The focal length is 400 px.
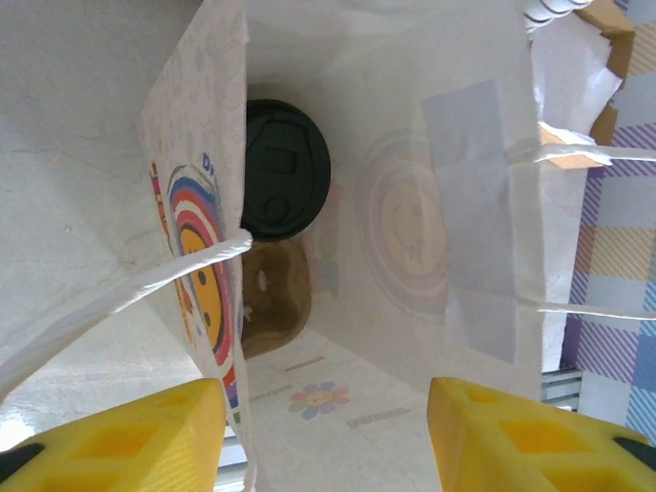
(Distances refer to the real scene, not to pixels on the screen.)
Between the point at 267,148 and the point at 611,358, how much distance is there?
0.743 m

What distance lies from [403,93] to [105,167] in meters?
0.243

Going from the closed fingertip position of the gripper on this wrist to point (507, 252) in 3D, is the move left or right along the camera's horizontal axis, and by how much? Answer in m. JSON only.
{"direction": "right", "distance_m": 0.085}

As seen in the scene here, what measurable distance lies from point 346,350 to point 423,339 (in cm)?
9.3

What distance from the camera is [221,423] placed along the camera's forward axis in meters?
0.092

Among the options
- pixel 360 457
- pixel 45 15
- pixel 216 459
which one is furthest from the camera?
pixel 45 15

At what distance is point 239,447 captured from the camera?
1.306ft

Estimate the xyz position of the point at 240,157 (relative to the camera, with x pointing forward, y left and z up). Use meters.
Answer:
(0.110, 0.022, 0.025)

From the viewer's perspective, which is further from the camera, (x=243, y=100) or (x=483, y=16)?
(x=483, y=16)

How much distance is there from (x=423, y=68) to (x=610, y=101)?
0.577m

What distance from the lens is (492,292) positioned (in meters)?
0.195

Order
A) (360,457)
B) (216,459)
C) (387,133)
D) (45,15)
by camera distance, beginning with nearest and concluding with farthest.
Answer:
(216,459)
(360,457)
(387,133)
(45,15)

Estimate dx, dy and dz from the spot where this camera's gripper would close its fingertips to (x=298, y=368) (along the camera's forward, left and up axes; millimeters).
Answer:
(217, 19, -58)

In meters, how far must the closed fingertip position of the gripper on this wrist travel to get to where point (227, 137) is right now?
0.076

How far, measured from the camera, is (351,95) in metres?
0.237

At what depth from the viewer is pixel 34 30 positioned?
0.289 m

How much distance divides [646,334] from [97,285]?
79.0 centimetres

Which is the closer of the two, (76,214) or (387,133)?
(387,133)

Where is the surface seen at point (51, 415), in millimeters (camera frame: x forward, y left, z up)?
(318, 216, -134)

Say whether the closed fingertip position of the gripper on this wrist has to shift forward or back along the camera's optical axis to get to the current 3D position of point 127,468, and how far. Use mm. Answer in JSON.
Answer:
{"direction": "back", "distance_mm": 36}

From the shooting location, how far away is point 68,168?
30.7 cm

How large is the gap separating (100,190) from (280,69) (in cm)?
19.3

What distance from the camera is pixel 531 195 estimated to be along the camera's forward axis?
0.557ft

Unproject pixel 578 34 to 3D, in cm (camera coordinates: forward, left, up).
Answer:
(57.5, -37.0, 30.8)

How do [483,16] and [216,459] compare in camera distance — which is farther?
[483,16]

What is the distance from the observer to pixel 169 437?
6.5cm

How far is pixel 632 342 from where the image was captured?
664mm
